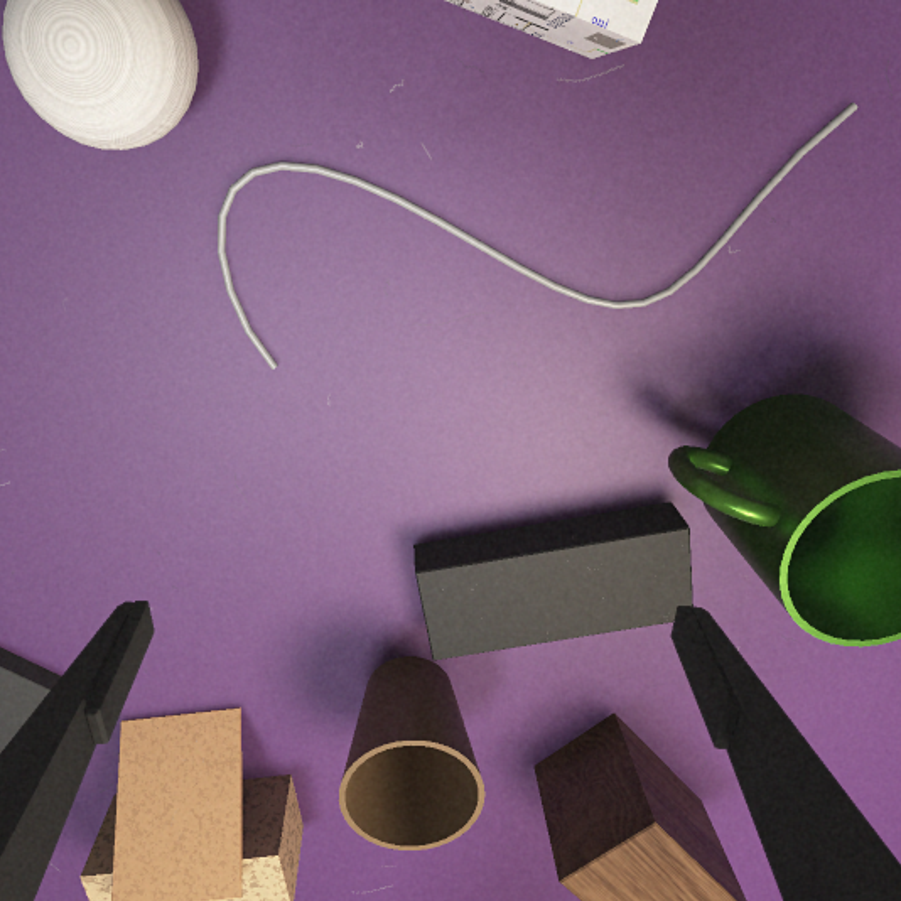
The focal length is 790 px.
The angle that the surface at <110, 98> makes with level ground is 35°.
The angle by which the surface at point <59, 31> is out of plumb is 81°.
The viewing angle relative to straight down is 23°.
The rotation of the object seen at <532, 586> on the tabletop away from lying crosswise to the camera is 9°.
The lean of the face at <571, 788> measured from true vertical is 0°.
